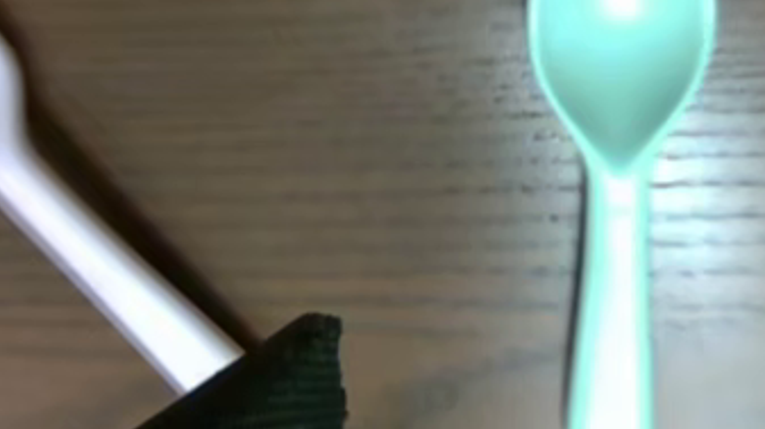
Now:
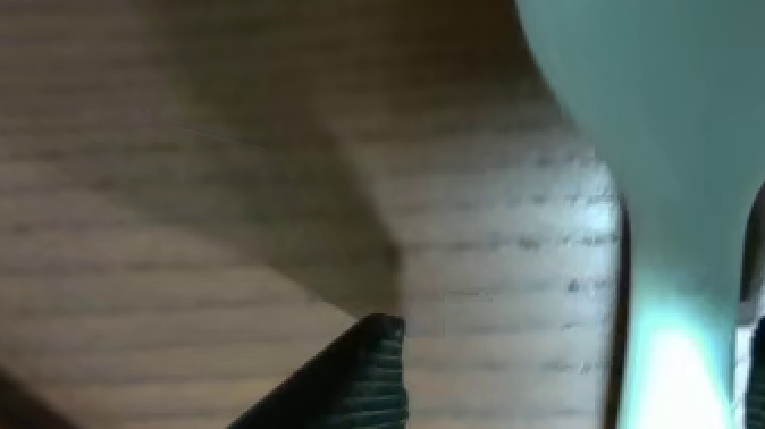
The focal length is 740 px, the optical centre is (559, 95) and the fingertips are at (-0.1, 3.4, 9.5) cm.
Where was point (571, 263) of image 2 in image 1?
[552, 203]
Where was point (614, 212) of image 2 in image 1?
[578, 170]
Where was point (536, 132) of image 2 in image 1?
[535, 120]
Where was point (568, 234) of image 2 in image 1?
[551, 184]
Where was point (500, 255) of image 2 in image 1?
[508, 194]
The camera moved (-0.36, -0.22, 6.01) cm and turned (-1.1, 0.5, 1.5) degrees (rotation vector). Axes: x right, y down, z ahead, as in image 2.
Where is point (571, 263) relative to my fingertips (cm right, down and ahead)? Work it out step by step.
Match in image 1: (552, 203)
Lens distortion: small
Without the rotation = (552, 203) rotated by (1.1, -0.5, -1.5) degrees = (548, 189)
Disparity in y = 189 - 263 = -74 px
Pixels from centre = 189 - 95 = 94 px
Depth = (focal length * move down - pixels from centre * move ahead) / disparity = (740 * (-0.22) - 94 * 6.01) / (-74) = (-162.8 - 564.94) / (-74) = -727.74 / (-74) = 9.8 cm
Right of the camera = (x - centre x) * depth / focal length = (571 - 559) * 9.8 / 740 = 0.2 cm
Down from the camera = (y - centre y) * depth / focal length = (263 - 95) * 9.8 / 740 = 2.2 cm
From the fingertips = (right, down, depth) - fingertips = (0.2, 2.2, 9.8) - (-0.1, 3.4, 9.5) = (0.3, -1.2, 0.3) cm
Between the fingers? maybe
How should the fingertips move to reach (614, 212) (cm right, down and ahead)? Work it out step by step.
Match in image 1: (578, 170)
Lens distortion: small
Without the rotation = (578, 170) rotated by (1.1, -0.5, -1.5) degrees = (573, 155)
Disparity in y = 155 - 212 = -57 px
Pixels from centre = 155 - 95 = 60 px
Depth = (focal length * move down - pixels from centre * move ahead) / disparity = (740 * (-0.22) - 60 * 6.01) / (-57) = (-162.8 - 360.6) / (-57) = -523.4 / (-57) = 9.2 cm
Right of the camera = (x - centre x) * depth / focal length = (614 - 559) * 9.2 / 740 = 0.7 cm
Down from the camera = (y - centre y) * depth / focal length = (212 - 95) * 9.2 / 740 = 1.5 cm
From the fingertips = (right, down, depth) - fingertips = (0.7, 1.5, 9.2) - (-0.1, 3.4, 9.5) = (0.8, -1.9, -0.3) cm
Between the fingers? no
